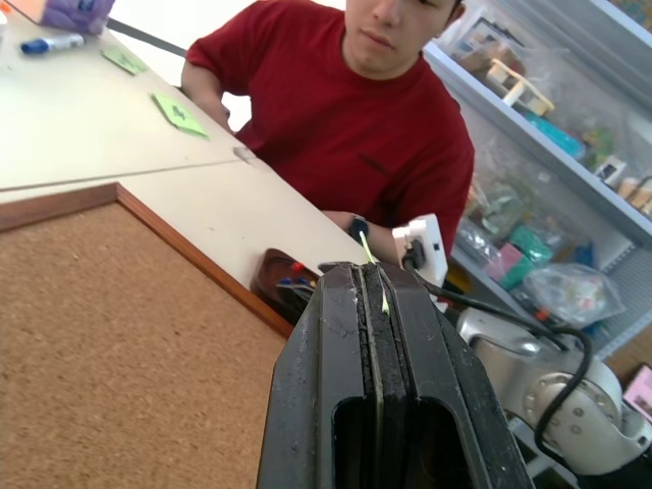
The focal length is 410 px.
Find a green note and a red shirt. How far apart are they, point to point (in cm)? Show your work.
Green note: pixel (175, 112), depth: about 57.2 cm
Red shirt: pixel (370, 148), depth: about 76.4 cm
Gap across the image: about 29.7 cm
Depth gap = 76.4 - 57.2 = 19.2 cm
Total distance = sqrt(gap across the image^2 + depth gap^2) = sqrt(29.7^2 + 19.2^2) = 35.4 cm
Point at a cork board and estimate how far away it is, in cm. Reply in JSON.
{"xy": [137, 366], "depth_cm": 21.0}
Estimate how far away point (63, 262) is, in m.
0.230
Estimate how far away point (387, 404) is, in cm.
5.9
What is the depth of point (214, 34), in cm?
80.3
